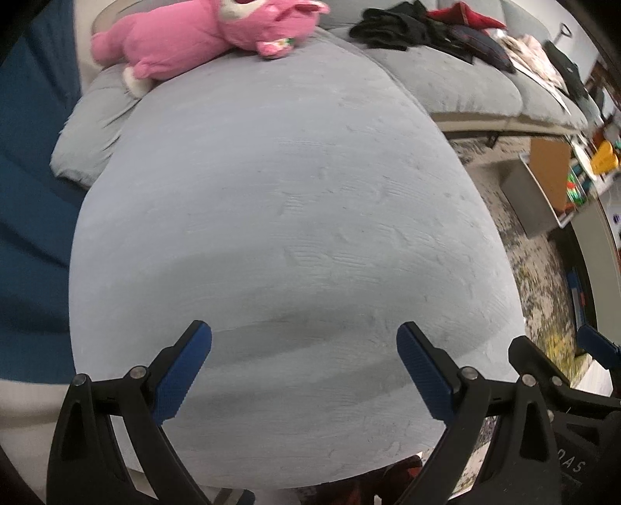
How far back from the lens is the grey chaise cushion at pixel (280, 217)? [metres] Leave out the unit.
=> 0.288
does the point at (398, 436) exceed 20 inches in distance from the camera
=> Nope
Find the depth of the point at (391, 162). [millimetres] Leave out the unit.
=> 309
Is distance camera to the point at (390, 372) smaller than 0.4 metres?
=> Yep
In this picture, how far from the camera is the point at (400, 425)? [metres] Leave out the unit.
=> 0.209
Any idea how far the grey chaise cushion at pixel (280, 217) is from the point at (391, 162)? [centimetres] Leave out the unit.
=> 17.7
